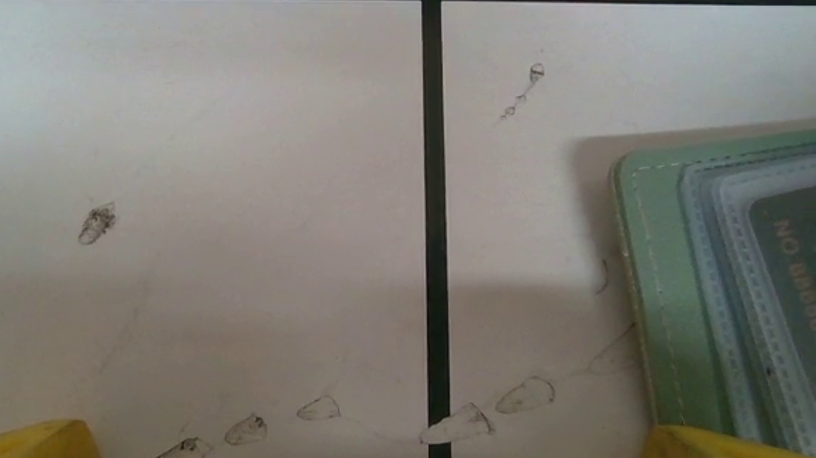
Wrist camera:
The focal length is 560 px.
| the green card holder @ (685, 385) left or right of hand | right |
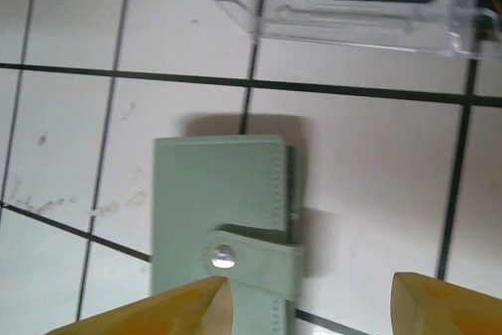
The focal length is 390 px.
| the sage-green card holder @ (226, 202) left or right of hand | left |
